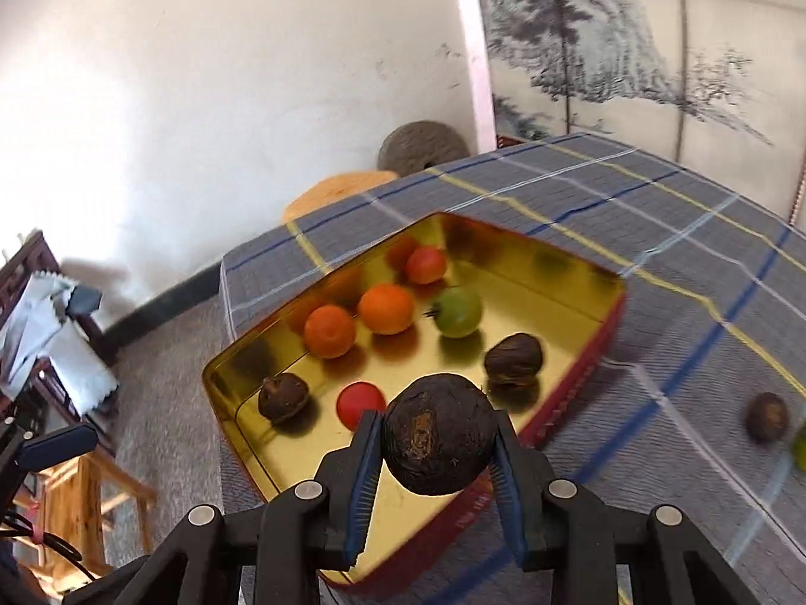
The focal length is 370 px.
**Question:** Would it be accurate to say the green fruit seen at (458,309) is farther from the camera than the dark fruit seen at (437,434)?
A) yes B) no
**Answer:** A)

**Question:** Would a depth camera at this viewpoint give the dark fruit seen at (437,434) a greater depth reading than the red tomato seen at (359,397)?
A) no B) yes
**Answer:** A)

